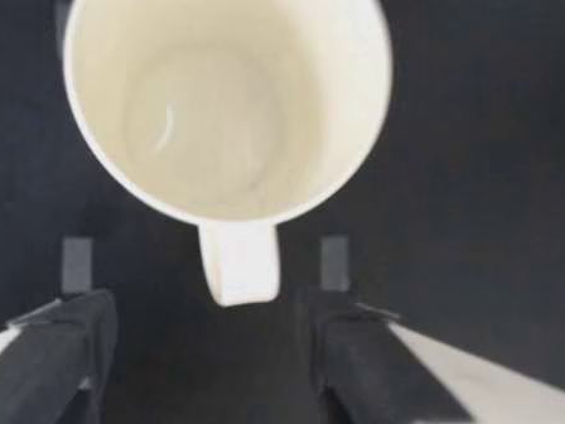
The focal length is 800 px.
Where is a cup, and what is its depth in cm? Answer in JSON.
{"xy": [233, 112], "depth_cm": 27.9}
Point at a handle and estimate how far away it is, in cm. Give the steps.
Position in the image: (238, 251)
Edges: (237, 223), (245, 304)
Size in the image = sqrt((245 - 237)**2 + (304 - 223)**2) = 81 px
Physical size ~ 2.2 cm
Distance = focal length * physical size / size in the image = 800 * 2.2 / 81 = 21.7 cm
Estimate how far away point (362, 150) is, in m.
0.20
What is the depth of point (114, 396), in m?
0.28
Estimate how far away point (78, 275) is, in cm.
27.6
